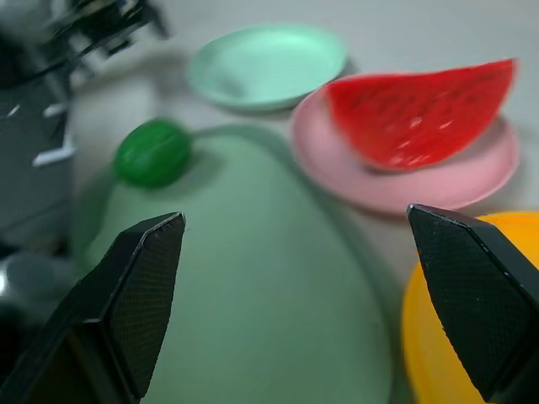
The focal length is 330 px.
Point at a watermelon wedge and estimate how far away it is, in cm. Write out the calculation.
Position in the image: (402, 122)
Endpoints: (338, 128), (497, 110)
Size in pixels = √((497 - 338)² + (128 - 110)²) = 160 px
Real size ≈ 13.1 cm
Depth = focal length · real size / size in pixels = 330 · 13.1 / 160 = 27.0 cm
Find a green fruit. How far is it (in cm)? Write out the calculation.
Position in the image: (152, 156)
Endpoints: (140, 186), (167, 121)
Size in pixels = √((167 - 140)² + (186 - 121)²) = 70 px
Real size ≈ 6.0 cm
Depth = focal length · real size / size in pixels = 330 · 6.0 / 70 = 28.3 cm
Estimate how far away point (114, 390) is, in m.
0.061
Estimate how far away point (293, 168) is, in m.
0.298
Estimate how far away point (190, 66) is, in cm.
41.8
